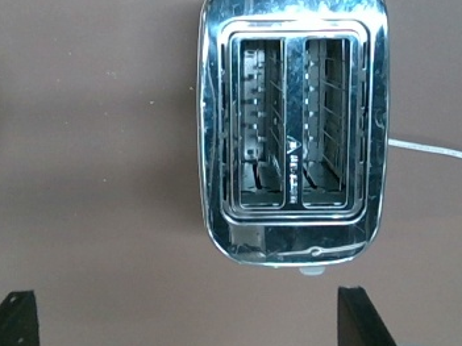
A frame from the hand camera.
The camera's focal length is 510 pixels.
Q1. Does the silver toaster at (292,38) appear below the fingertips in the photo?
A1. No.

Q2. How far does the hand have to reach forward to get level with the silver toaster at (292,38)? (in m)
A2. Something like 0.247 m.

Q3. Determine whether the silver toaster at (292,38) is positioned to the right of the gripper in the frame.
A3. yes

